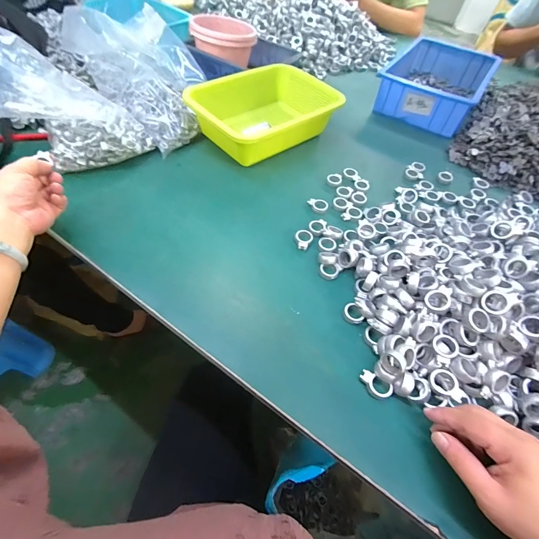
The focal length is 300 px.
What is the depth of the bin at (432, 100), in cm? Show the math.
Edges: (384, 66), (480, 101)
Real span ≈ 24.6 cm
Apparent span = √((480 − 384)² + (101 − 66)²) = 102 px
Depth = focal length × real span ÷ apparent span = 300 × 24.6 ÷ 102 = 72.4 cm
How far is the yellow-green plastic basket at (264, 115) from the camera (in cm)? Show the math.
Edges: (204, 135), (325, 82)
Real span ≈ 25.9 cm
Apparent span = √((325 − 204)² + (135 − 82)²) = 132 px
Depth = focal length × real span ÷ apparent span = 300 × 25.9 ÷ 132 = 58.9 cm
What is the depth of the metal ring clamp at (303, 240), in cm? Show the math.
Edges: (303, 229), (303, 250)
Real span ≈ 3.2 cm
Apparent span = 250 − 229 = 21 px
Depth = focal length × real span ÷ apparent span = 300 × 3.2 ÷ 21 = 45.7 cm
